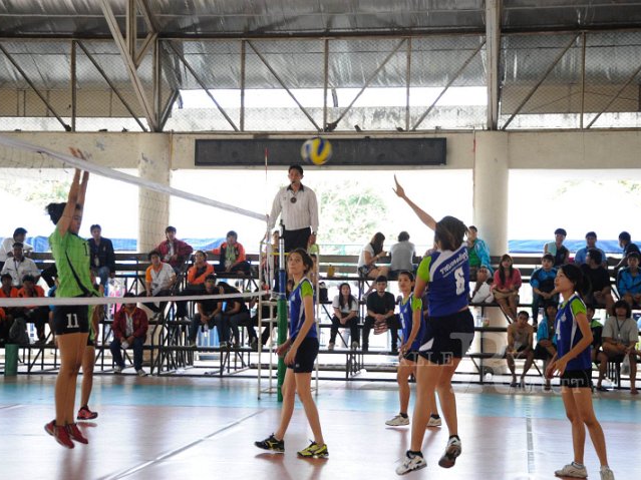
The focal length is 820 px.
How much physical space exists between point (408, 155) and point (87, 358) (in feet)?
30.8

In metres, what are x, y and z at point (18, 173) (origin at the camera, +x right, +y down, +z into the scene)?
(-2.51, -0.55, 6.86)

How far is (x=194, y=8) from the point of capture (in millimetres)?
15955

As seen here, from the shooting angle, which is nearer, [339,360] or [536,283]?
[536,283]

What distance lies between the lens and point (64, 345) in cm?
653

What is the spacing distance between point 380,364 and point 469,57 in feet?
20.2

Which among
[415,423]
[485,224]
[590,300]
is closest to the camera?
[415,423]

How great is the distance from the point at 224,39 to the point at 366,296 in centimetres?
633

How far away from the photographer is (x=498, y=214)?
15.6 metres

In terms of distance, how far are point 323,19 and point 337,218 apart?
2229cm

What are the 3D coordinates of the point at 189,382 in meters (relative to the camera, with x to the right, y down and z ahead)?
(-2.05, 2.22, 12.87)

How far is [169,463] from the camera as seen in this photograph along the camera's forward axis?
6.20m

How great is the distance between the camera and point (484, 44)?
15.8m

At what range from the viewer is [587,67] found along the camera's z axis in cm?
1607

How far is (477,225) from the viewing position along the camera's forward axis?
1565 centimetres

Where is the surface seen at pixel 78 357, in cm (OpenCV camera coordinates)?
(-195, 95, 665)

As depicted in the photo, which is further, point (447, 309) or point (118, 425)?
point (118, 425)

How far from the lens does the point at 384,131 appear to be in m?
16.3

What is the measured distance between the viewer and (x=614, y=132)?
15.6 m

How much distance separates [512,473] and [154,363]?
10.2 m

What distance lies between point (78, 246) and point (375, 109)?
1063cm

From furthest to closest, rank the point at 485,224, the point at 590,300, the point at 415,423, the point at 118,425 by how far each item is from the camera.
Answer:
the point at 485,224 > the point at 590,300 > the point at 118,425 > the point at 415,423

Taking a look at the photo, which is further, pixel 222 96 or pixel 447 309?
pixel 222 96
